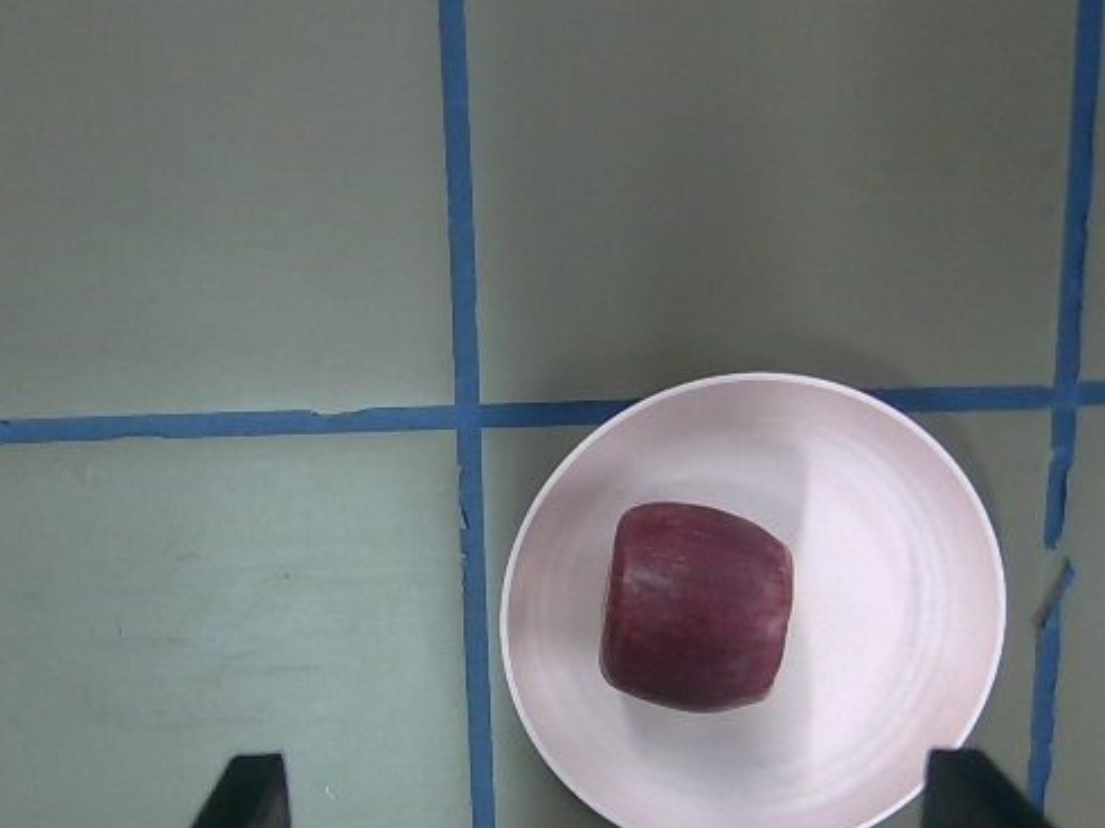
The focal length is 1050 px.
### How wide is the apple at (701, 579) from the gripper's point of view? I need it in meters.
0.06 m

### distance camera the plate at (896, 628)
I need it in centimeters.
44 cm

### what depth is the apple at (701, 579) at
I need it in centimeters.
36 cm

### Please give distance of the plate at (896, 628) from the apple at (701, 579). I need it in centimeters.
13 cm

